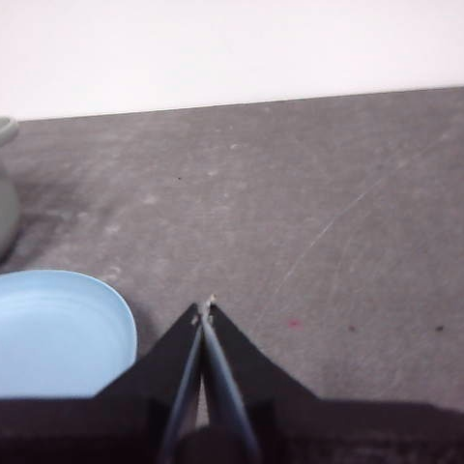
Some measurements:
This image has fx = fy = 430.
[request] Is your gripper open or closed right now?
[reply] My gripper looks closed, with its finger tips together.
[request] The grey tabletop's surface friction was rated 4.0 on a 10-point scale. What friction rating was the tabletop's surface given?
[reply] The tabletop's surface was given a friction rating of 4.0 on a 10-point scale.
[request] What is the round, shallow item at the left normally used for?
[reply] It is normally used for holding or serving food.
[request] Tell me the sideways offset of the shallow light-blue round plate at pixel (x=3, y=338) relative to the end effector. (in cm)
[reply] left 14.4
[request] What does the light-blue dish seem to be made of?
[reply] It seems to be made of smooth plastic.
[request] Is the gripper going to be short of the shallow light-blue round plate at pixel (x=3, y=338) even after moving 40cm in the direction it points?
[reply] no
